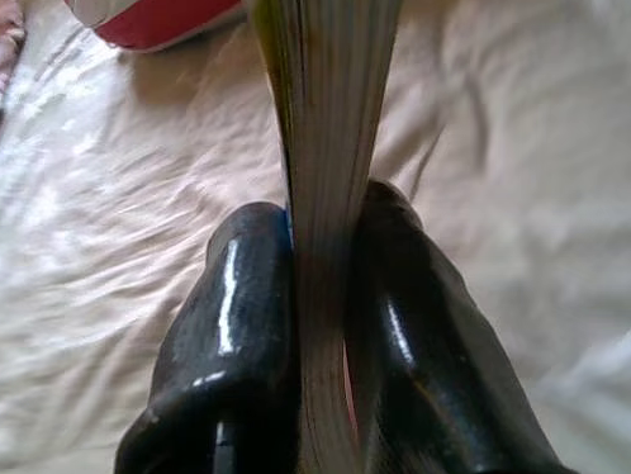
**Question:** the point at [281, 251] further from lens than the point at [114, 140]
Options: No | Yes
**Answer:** No

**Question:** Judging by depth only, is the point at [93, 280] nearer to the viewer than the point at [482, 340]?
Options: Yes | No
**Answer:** No

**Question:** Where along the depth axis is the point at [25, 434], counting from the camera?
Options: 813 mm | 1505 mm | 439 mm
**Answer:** 439 mm

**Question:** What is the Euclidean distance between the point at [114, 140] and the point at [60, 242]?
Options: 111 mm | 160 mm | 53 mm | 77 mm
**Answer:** 160 mm

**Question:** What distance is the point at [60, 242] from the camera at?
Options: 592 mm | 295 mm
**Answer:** 592 mm

